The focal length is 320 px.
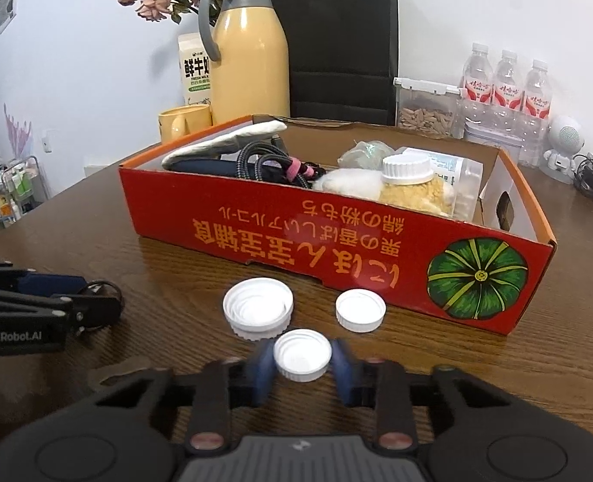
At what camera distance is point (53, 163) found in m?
1.250

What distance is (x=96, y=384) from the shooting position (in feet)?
0.467

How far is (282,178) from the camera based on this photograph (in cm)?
29.3

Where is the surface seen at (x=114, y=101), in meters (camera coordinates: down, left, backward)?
(-0.498, 0.628, -0.915)

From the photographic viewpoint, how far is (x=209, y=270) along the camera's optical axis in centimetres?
23.3

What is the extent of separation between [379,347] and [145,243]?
0.219 m

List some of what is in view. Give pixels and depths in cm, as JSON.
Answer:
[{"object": "large white cap", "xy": [257, 306], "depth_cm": 18.0}, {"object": "small white cap", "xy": [302, 354], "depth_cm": 15.6}, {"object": "red cardboard box", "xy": [302, 235], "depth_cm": 19.7}]

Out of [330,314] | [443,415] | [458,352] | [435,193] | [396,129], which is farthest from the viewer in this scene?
[396,129]

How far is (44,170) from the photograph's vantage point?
132.1 cm

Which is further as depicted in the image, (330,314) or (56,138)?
(56,138)

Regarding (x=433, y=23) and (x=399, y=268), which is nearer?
(x=399, y=268)

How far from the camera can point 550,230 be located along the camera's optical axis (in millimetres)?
140

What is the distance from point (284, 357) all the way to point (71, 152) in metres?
1.479

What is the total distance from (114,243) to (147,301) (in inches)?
4.26

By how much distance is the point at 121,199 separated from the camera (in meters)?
0.373

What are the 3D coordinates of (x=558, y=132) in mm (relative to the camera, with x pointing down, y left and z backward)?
(-223, -494, -435)

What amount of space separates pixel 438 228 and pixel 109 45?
1168mm

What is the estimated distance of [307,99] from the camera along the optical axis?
0.581 meters
